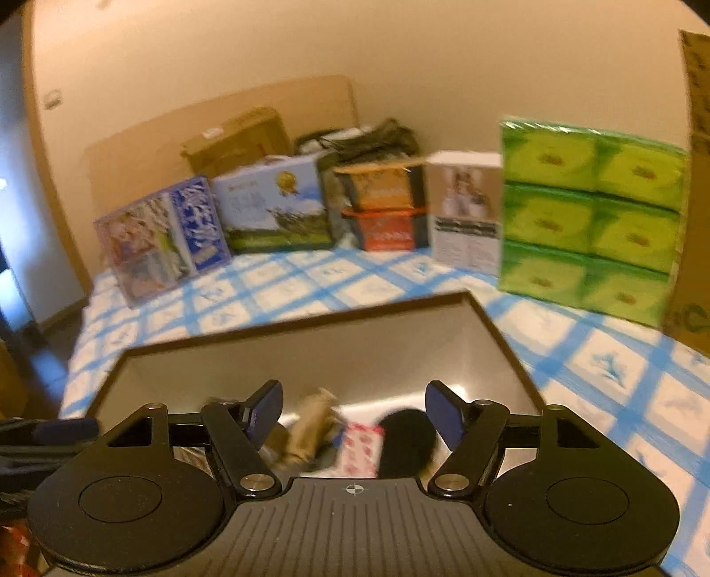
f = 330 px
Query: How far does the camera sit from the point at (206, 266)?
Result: 72.1 cm
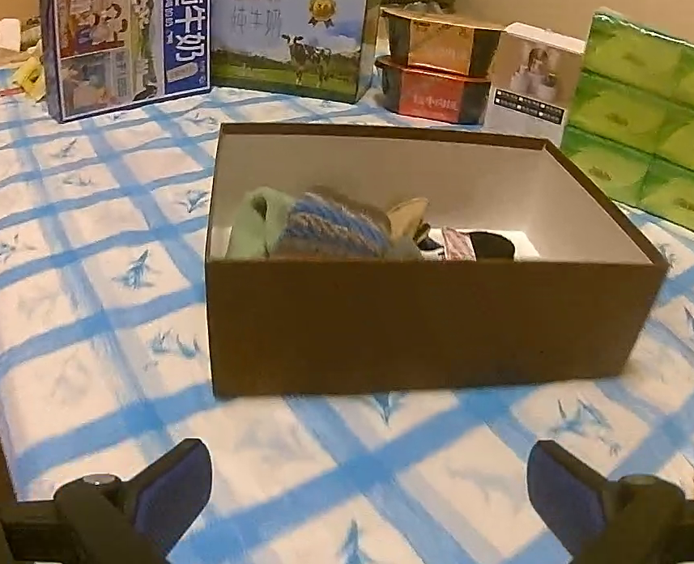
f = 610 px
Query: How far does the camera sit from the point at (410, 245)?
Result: 52.7 cm
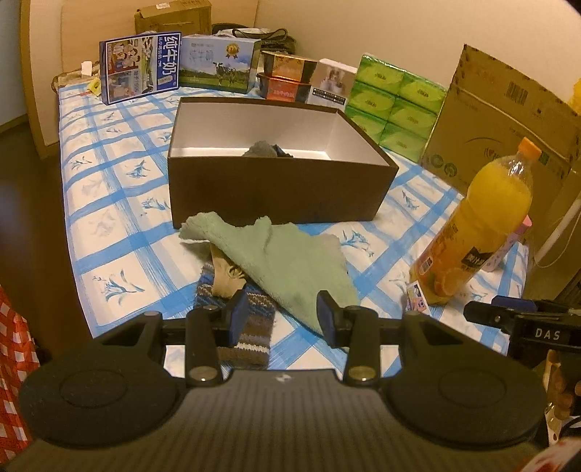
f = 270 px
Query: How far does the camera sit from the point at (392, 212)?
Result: 50.2 cm
